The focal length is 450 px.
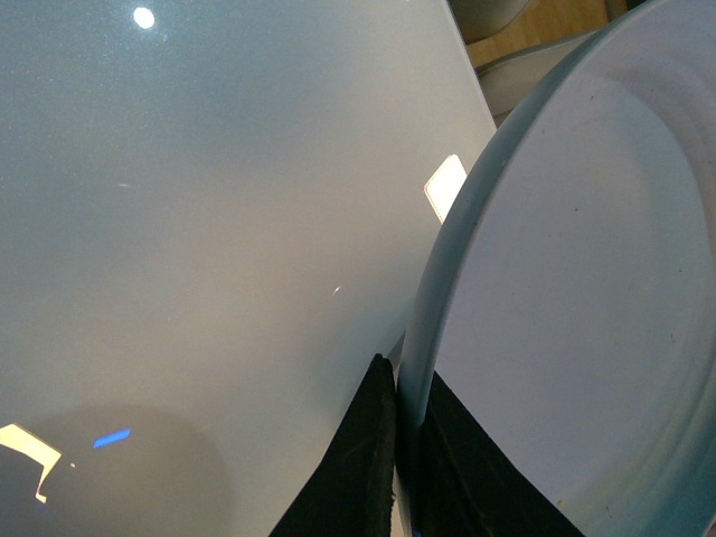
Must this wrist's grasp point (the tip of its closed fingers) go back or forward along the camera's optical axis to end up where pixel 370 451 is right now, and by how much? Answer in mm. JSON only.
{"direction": "back", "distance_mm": 32}

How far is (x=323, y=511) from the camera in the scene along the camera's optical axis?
0.059 m

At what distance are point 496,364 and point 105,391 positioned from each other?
30.7cm

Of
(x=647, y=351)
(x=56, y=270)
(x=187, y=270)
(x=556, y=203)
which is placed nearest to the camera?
(x=556, y=203)

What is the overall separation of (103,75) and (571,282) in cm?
34.1

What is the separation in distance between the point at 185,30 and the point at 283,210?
164 millimetres

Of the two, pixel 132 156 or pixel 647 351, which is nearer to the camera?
pixel 647 351

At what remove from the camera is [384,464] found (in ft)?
0.224

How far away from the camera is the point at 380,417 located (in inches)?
2.99

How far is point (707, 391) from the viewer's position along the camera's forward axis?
0.633 ft

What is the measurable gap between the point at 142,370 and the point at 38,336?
0.073 m

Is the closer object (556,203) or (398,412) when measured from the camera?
(398,412)

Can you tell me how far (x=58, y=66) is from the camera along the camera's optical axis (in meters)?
0.302

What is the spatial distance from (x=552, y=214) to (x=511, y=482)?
0.082 m

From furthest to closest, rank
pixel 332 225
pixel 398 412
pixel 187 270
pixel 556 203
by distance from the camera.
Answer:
pixel 332 225
pixel 187 270
pixel 556 203
pixel 398 412

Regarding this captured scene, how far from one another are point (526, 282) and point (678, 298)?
0.095 metres

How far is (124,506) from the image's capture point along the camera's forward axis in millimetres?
335

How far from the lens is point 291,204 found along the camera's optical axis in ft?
1.364

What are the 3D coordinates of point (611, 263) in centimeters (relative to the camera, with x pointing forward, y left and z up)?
(14.7, -8.4, 0.4)

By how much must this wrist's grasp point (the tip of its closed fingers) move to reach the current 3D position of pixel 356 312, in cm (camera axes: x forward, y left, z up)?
(36.4, 1.0, -1.8)

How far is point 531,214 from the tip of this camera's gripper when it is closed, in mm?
56

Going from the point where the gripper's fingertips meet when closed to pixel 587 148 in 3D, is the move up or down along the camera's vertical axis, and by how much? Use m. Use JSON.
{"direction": "up", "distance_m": 0.058}

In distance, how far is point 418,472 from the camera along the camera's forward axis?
0.259 feet

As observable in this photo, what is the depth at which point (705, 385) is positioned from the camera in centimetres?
19.3

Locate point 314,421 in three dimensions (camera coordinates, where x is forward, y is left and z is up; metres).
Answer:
(0.438, 0.041, -0.144)

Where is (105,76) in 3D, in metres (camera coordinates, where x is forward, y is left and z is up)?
(0.320, 0.182, 0.143)

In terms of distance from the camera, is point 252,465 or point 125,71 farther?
point 252,465
